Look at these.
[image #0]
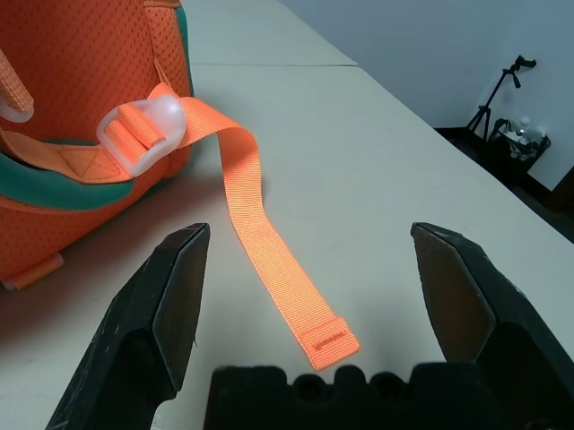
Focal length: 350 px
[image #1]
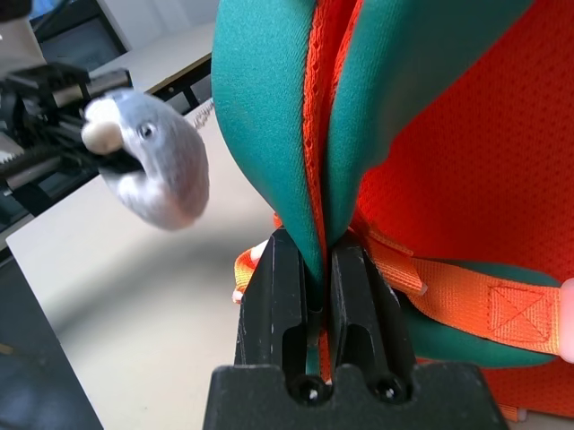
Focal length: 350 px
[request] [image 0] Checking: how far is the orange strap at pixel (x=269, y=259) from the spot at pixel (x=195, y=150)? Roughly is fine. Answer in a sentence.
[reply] I get 0.12 meters.
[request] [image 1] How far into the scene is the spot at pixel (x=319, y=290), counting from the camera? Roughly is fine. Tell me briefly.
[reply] Estimated at 0.10 meters.
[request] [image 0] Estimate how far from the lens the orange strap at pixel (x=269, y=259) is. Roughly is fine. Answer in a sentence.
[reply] It's roughly 0.20 meters from the lens.
